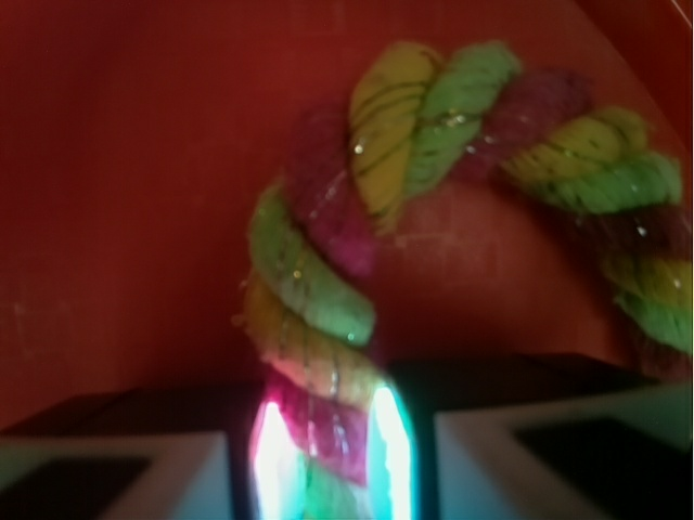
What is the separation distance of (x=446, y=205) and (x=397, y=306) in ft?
0.065

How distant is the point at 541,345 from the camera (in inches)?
2.54

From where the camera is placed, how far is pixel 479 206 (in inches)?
2.46

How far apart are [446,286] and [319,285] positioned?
0.025 m

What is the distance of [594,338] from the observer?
2.43 inches

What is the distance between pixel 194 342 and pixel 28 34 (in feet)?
0.198

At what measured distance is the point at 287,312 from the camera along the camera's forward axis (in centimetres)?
5.4

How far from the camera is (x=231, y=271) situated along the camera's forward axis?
2.41 inches

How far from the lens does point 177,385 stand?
2.49 inches

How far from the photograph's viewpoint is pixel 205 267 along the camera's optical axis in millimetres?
61

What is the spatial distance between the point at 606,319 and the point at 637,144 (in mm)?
30

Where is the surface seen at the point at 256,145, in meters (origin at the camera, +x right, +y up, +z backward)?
(-0.012, 0.020, -0.059)

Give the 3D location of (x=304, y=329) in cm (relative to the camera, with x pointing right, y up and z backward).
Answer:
(-0.4, -1.0, -5.4)

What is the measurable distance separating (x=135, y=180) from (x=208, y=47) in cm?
2.5

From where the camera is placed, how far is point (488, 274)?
65mm

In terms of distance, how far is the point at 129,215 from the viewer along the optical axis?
0.059 meters

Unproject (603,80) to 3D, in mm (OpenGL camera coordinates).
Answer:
(51, 35, -61)
